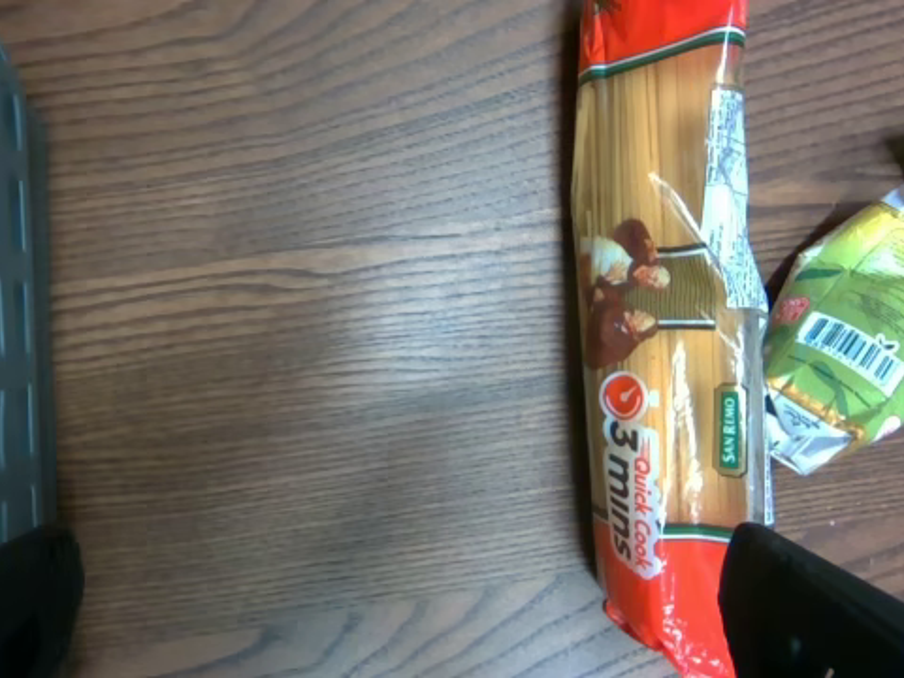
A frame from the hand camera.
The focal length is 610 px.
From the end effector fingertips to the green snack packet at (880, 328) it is 241 mm.
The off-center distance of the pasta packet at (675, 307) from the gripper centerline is 104 mm right.
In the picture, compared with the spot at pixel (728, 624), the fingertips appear higher.
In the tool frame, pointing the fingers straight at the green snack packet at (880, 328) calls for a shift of 192 mm right and 28 mm down.
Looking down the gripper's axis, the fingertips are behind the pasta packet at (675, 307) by 134 mm.
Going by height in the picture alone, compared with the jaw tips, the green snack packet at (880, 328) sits higher.
